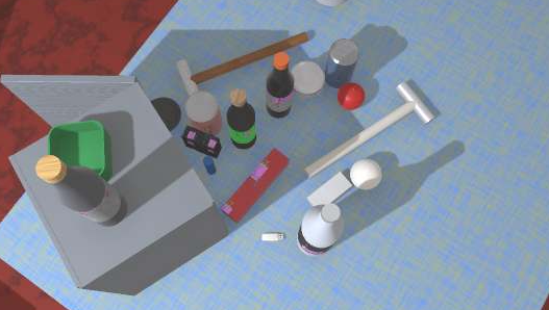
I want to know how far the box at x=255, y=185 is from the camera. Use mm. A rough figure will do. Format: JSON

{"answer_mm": 1089}

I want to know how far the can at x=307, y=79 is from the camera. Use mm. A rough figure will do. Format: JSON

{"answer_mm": 1174}

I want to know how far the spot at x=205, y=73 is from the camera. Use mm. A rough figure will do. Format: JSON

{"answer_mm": 1186}

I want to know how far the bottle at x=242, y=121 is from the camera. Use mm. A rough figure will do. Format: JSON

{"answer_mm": 1007}

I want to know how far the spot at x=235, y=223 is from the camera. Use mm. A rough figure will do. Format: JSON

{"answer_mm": 1097}

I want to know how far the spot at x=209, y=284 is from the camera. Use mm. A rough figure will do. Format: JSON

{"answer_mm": 1058}

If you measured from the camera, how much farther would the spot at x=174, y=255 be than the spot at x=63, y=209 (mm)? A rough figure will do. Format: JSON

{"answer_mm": 159}

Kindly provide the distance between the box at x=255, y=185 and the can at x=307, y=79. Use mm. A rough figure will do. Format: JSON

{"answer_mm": 286}

